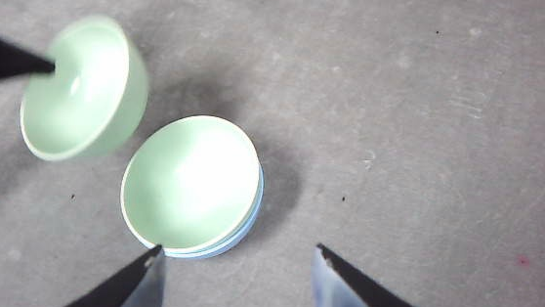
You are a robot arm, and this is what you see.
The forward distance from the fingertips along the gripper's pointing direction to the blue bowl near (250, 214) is 23.8 centimeters.
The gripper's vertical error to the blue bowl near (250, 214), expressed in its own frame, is 10.7 centimeters down.
